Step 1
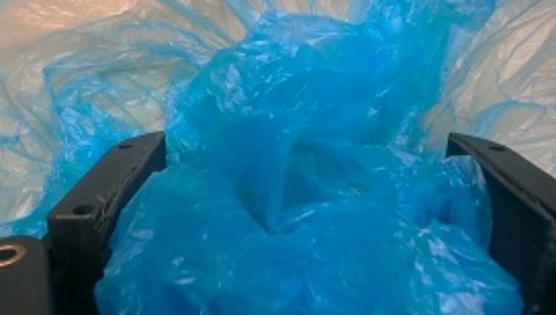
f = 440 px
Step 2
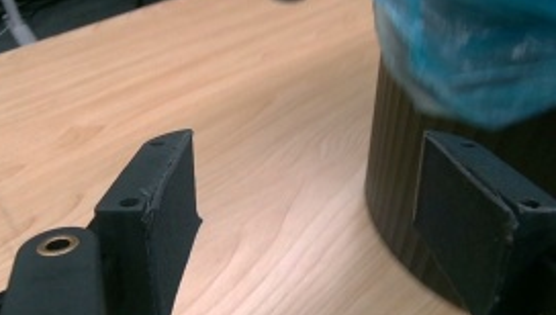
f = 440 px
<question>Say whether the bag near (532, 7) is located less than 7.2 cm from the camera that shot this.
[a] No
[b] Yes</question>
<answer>a</answer>
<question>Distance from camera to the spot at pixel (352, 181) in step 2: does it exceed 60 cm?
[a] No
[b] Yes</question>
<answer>a</answer>
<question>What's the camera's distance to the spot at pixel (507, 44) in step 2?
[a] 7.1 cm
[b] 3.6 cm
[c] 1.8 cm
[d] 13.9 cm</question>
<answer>d</answer>
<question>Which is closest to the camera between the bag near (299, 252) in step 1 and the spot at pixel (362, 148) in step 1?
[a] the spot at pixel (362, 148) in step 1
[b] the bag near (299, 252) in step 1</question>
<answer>b</answer>
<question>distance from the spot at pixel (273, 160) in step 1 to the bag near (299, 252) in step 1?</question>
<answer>2.6 cm.</answer>
